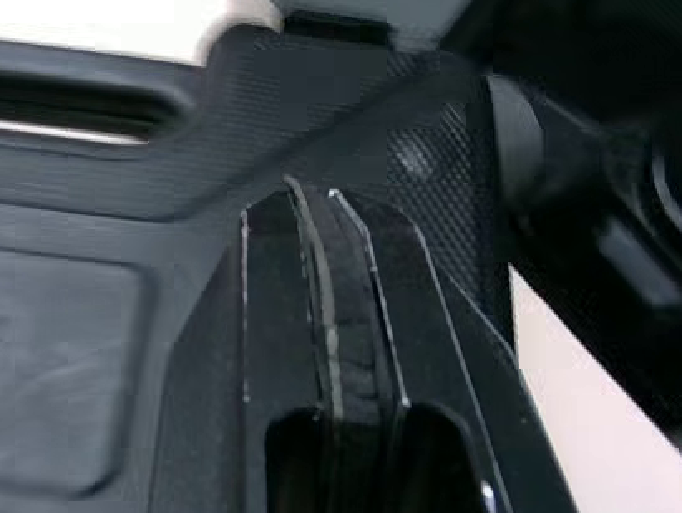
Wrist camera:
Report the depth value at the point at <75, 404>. Approx. 140 millimeters.
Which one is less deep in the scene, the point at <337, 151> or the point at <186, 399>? The point at <186, 399>.
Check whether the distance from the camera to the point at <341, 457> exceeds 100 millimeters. No.
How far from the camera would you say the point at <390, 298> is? Approx. 66 millimeters.
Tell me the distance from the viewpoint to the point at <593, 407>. Approx. 187 millimeters.
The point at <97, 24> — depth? Approx. 247 millimeters.
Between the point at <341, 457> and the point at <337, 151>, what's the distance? Approx. 144 millimeters.
